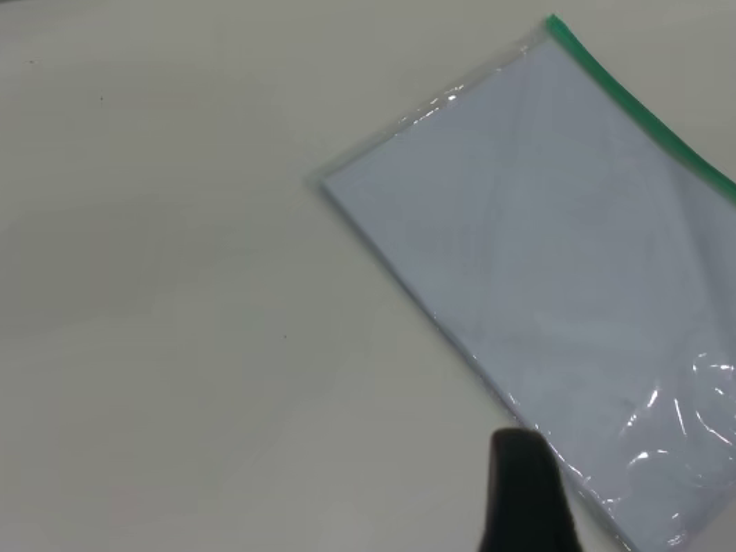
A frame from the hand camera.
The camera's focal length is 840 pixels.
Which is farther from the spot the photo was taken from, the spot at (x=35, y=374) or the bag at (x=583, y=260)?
The bag at (x=583, y=260).
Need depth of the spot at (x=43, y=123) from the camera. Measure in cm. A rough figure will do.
54 centimetres.
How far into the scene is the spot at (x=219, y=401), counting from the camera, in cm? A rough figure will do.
48 centimetres.
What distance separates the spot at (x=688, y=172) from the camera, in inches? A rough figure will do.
23 inches.
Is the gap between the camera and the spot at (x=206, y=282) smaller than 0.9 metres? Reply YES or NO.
YES.
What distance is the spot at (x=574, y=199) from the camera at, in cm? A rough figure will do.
57 centimetres.
